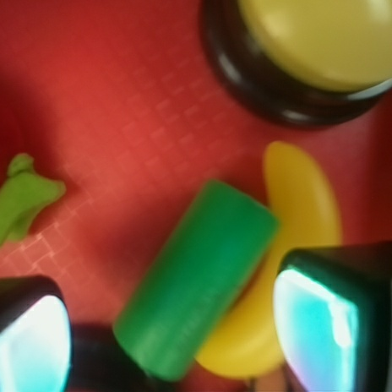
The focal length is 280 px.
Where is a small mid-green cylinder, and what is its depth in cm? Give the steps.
Position in the image: (196, 278)
Edge pixels: (139, 366), (249, 196)
Size in the image = √((249 - 139)² + (366 - 196)²) = 202 px
True size ≈ 6.2 cm
Distance = focal length · true size / size in the image = 280 · 6.2 / 202 = 8.6 cm
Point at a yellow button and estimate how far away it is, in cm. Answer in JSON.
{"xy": [329, 33], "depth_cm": 8.2}
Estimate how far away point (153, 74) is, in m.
0.111
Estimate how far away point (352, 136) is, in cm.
11.6
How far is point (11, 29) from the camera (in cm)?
10.7
